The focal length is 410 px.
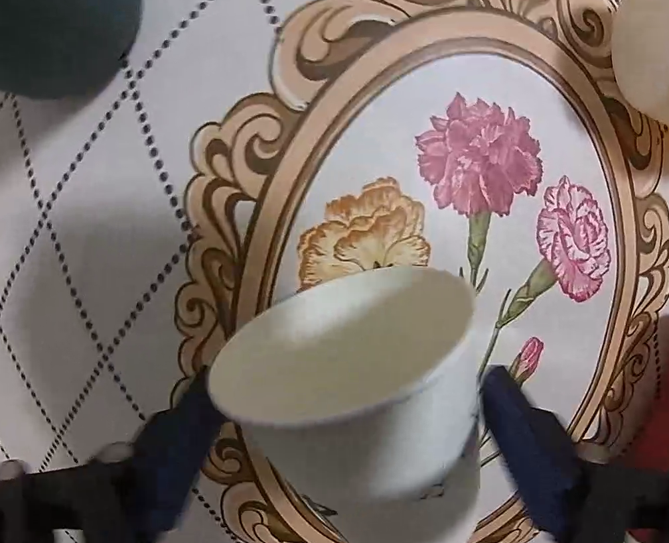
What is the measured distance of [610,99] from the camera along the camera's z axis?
14.4 cm

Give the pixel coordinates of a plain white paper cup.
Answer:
(369, 407)

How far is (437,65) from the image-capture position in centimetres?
14.1

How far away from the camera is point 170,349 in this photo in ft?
0.53

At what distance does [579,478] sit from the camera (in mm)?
61

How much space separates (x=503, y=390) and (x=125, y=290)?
0.477ft

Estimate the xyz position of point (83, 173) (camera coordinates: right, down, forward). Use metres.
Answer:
(-0.106, -0.040, 0.145)

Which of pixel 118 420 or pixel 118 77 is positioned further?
pixel 118 420

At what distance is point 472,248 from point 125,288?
144 millimetres

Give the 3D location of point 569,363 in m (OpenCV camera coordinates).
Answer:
(0.112, 0.045, 0.168)

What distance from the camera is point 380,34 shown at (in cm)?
13.8

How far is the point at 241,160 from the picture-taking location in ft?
0.48

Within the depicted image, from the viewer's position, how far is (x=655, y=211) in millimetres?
155

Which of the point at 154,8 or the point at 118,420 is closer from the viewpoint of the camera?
the point at 154,8

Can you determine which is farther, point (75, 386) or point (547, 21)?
point (75, 386)

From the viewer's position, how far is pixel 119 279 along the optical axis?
6.06 inches

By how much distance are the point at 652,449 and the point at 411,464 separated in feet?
0.59

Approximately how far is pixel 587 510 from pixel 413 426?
0.132 feet
